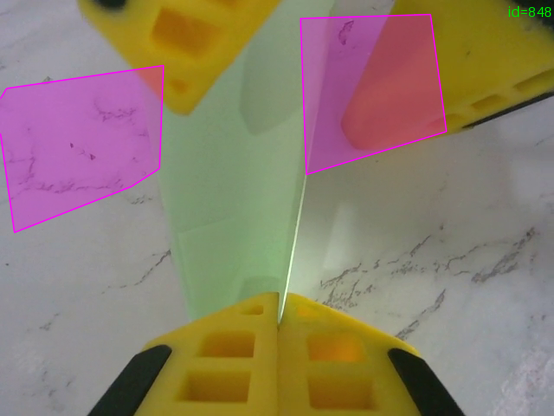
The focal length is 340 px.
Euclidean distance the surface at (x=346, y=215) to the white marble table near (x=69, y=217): 97 millimeters
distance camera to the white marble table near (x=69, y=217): 118 millimeters
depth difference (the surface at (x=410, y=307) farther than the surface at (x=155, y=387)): 53 millimeters
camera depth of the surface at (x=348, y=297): 107 millimeters
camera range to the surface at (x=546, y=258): 110 millimeters
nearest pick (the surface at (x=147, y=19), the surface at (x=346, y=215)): the surface at (x=147, y=19)
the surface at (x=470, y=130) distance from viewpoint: 128 millimeters
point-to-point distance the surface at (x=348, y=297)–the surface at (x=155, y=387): 69 millimeters
